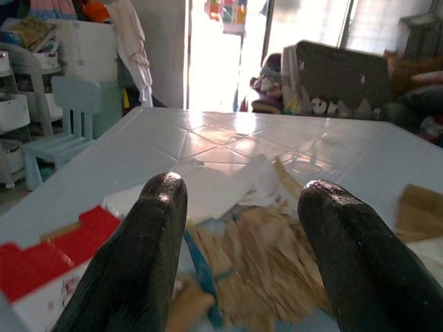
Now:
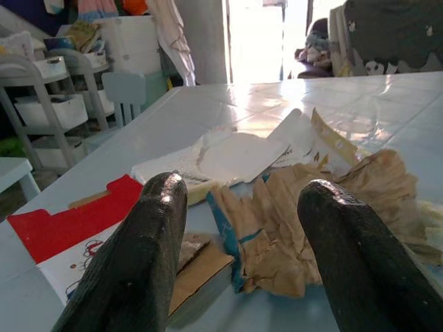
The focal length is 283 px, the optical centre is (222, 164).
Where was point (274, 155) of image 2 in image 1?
[240, 194]
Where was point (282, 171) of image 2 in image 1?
[249, 212]
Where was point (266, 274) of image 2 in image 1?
[241, 311]
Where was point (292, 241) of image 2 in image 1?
[261, 281]
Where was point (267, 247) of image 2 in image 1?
[240, 286]
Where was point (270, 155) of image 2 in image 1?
[237, 193]
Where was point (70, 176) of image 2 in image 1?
[32, 200]
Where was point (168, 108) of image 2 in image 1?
[131, 130]
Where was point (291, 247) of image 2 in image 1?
[261, 286]
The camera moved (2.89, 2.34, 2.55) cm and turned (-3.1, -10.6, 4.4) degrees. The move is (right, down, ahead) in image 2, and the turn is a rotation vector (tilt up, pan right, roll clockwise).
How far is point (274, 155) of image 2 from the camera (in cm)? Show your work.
Same point in image 1: (240, 194)
Lens distortion: small
Corrected for the turn = (240, 194) rotated by (3.1, 10.6, -4.4) degrees = (295, 176)
Parallax in x = 295 − 274 = 21 px
Pixels from centre = 295 − 222 = 73 px
Depth = (focal length × move right − pixels from centre × move ahead) ÷ parallax = (283 × 2.89 − 73 × 2.55) ÷ 21 = (817.87 − 186.15) ÷ 21 = 631.72 ÷ 21 = 30.1 cm
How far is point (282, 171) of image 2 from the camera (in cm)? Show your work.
Same point in image 1: (249, 212)
Lens distortion: small
Corrected for the turn = (249, 212) rotated by (3.1, 10.6, -4.4) degrees = (306, 193)
Parallax in x = 306 − 282 = 24 px
Pixels from centre = 306 − 222 = 84 px
Depth = (focal length × move right − pixels from centre × move ahead) ÷ parallax = (283 × 2.89 − 84 × 2.55) ÷ 24 = (817.87 − 214.2) ÷ 24 = 603.67 ÷ 24 = 25.2 cm
